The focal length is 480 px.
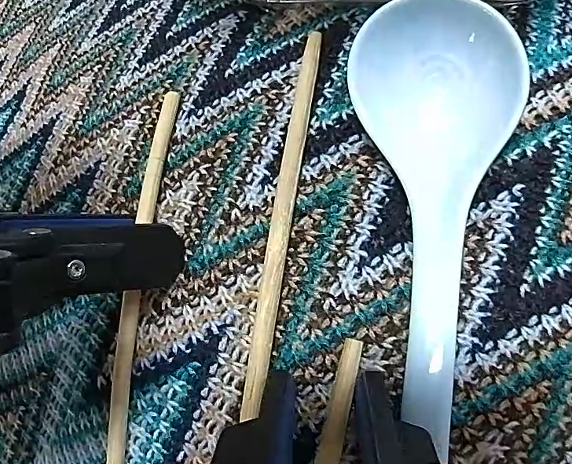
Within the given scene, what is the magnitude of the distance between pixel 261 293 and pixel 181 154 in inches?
2.29

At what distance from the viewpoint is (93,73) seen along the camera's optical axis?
18.8cm

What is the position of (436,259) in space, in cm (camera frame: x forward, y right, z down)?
(11.5, 3.7, 0.7)

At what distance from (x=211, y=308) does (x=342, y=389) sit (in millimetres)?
44

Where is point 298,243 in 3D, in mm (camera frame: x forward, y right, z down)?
(136, 4, 3)

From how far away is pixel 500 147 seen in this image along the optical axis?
0.117 metres

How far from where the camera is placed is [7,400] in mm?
153

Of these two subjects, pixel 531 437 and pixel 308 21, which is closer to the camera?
pixel 531 437

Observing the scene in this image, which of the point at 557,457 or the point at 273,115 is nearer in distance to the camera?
the point at 557,457

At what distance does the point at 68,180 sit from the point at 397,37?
128 mm

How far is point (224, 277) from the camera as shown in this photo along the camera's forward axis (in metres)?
0.139

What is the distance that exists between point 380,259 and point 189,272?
57 mm

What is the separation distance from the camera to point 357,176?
0.448 ft

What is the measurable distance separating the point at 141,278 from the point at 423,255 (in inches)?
2.78

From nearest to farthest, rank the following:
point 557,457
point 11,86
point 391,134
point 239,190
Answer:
1. point 557,457
2. point 391,134
3. point 239,190
4. point 11,86

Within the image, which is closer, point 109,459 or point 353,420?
point 353,420

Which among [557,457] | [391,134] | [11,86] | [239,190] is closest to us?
[557,457]

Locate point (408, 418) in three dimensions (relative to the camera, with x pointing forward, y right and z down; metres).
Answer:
(0.104, 0.028, 0.043)

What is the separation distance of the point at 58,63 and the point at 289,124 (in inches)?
5.00

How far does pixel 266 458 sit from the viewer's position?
8.4 cm

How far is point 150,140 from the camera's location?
0.540 ft

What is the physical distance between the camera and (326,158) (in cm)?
14.1

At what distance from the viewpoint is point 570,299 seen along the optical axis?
10.8 centimetres
